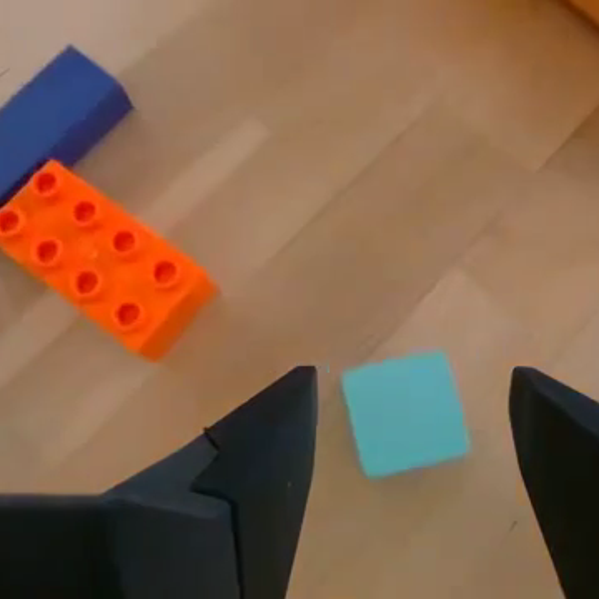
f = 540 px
If the blue-purple block at pixel [14, 148] were picked up and set down at the mint-green block at pixel [405, 413], it would have traveled across the image to the right.
the on-screen vertical direction for getting the orange-red brick at pixel [100, 258] to the mint-green block at pixel [405, 413] is down
Along the image's vertical axis, the mint-green block at pixel [405, 413] is displaced from the blue-purple block at pixel [14, 148] in this direction: down.
In the image, the sideways direction away from the orange-red brick at pixel [100, 258] for the gripper is right.
